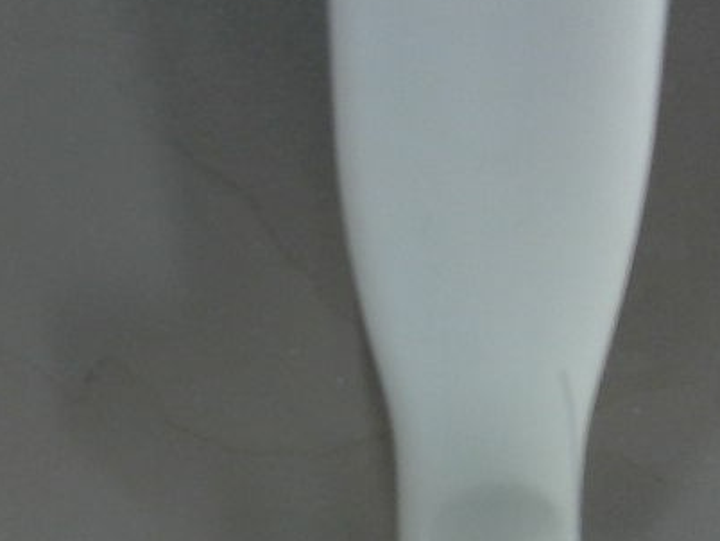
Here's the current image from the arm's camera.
Point <393, 454> appears at a camera distance of 166 mm.
In camera coordinates, point <643, 165> has a depth of 150 mm.
Between point <643, 165> and point <411, 144>, the distance is 43 mm.
From the viewpoint of this photo, point <251, 332> is 161 mm away.
The camera is separated from point <522, 298> by 152 mm.
The camera is separated from point <144, 480> by 170 mm.
In this image, the depth of point <411, 144> is roughly 147 mm.
distance from point <251, 332> to point <711, 294> is roughly 89 mm
